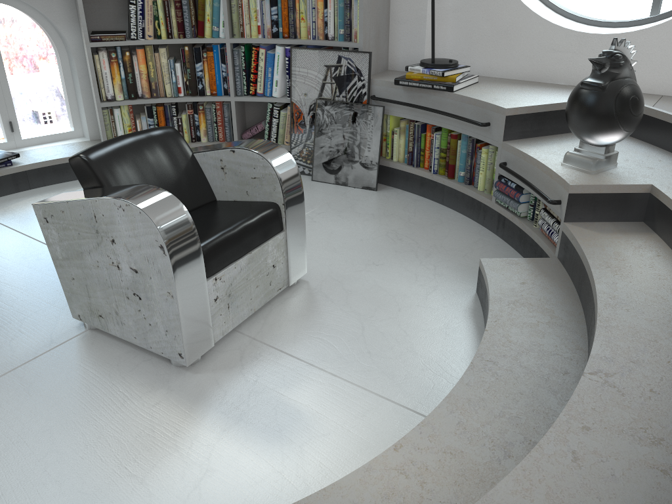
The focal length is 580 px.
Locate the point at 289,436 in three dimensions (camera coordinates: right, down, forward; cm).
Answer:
(-15, 65, 187)

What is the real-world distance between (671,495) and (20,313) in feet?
8.10

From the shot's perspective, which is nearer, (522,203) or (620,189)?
(620,189)

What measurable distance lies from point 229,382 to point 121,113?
2771 mm

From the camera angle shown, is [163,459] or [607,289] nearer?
[163,459]

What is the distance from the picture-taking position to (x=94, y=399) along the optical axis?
2033 mm

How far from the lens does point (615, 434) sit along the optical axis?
1403mm

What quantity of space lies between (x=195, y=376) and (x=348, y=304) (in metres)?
0.75

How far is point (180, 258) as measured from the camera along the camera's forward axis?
6.53ft

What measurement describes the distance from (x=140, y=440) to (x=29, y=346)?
78 cm

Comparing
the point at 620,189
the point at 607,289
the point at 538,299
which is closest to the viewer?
the point at 607,289

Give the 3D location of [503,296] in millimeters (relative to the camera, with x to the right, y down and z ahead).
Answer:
(666, 245, 2310)

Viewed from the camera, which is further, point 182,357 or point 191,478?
point 182,357

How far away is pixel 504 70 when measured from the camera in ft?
12.1

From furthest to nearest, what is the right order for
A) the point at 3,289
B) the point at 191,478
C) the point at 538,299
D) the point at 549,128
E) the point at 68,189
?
the point at 68,189 → the point at 549,128 → the point at 3,289 → the point at 538,299 → the point at 191,478

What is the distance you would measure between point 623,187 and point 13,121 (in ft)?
12.8

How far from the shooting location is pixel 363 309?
8.35 feet

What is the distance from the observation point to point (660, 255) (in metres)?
2.24

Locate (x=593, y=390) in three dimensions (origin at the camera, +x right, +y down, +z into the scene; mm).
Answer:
(686, 414, 1548)

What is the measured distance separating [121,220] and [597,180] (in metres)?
1.94

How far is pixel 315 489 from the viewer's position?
1.68m

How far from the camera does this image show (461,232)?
325 centimetres

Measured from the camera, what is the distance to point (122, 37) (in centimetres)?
385
